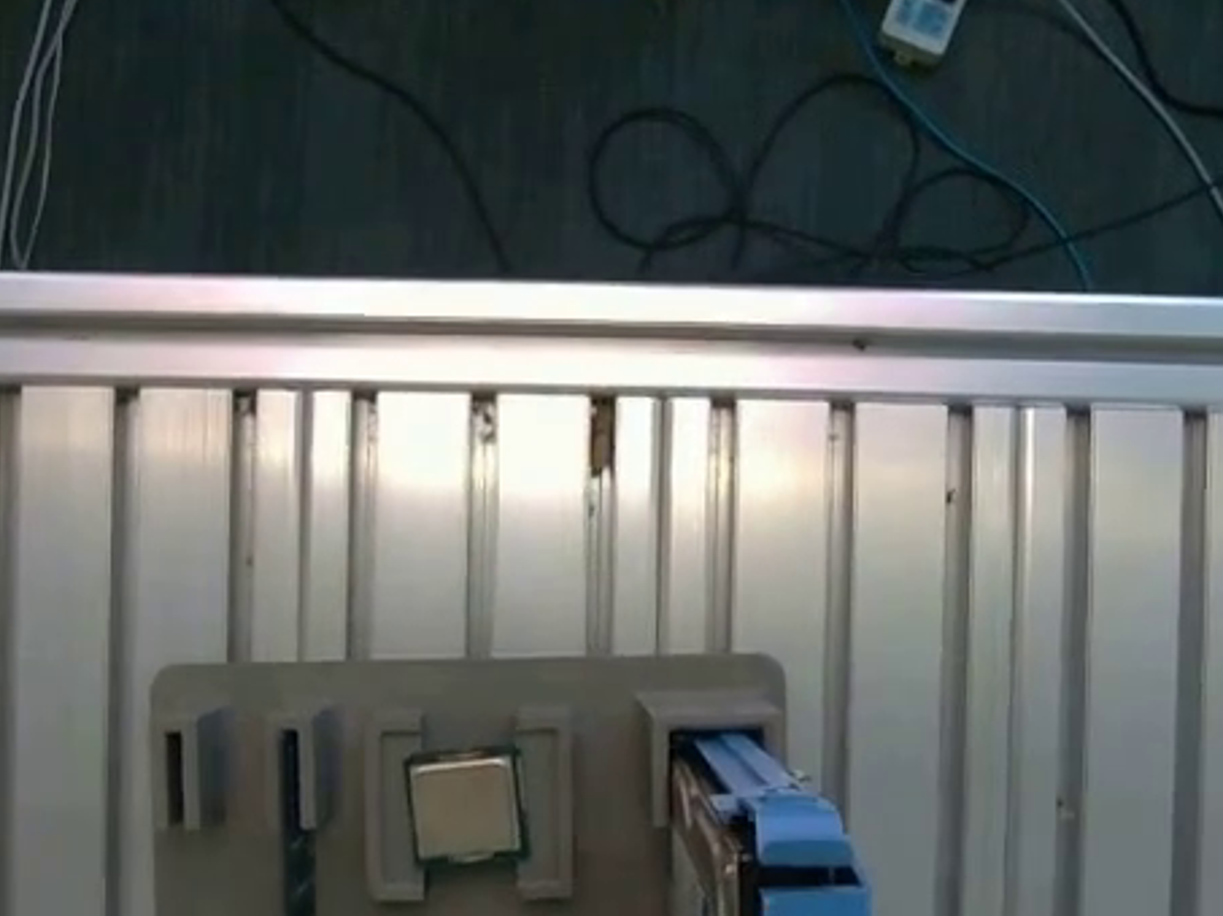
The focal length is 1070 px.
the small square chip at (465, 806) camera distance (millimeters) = 336
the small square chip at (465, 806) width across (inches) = 1.3
